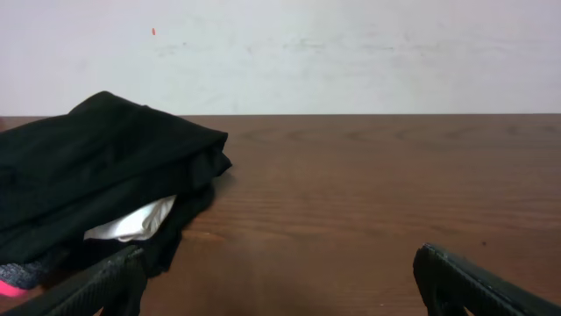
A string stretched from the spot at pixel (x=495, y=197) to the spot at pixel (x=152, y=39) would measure sixty-three centimetres.
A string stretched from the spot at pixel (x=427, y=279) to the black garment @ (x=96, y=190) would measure twenty-five centimetres.
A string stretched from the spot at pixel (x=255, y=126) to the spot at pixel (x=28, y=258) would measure forty-two centimetres.
